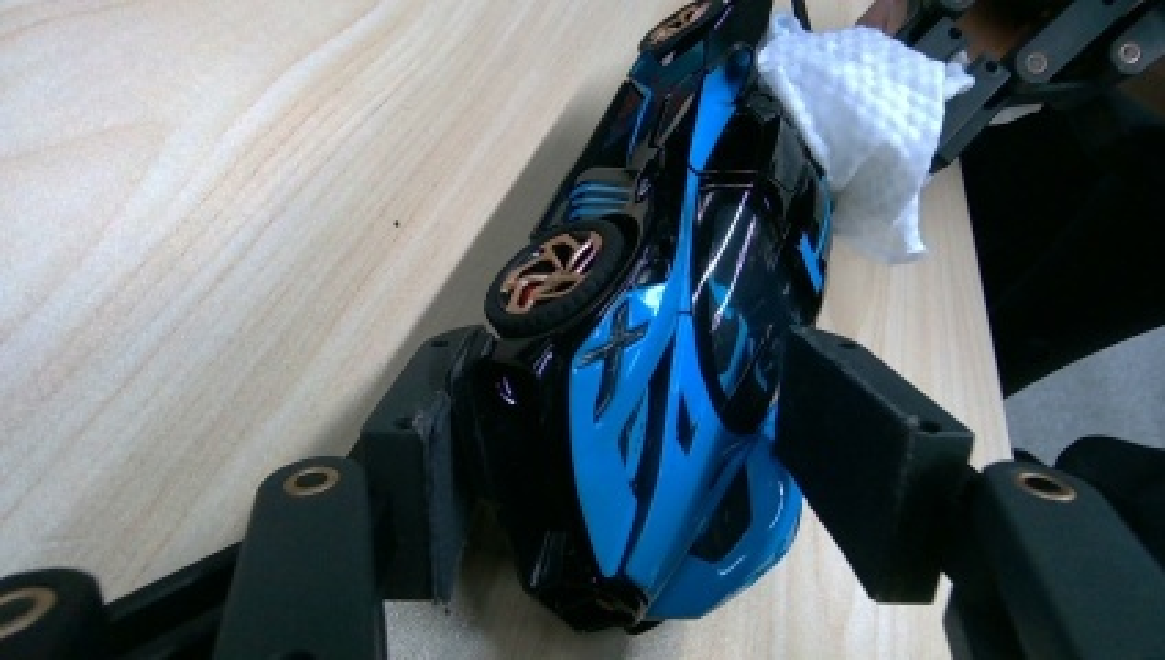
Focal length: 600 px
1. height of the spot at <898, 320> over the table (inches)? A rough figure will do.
0 inches.
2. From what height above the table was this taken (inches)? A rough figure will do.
4 inches.
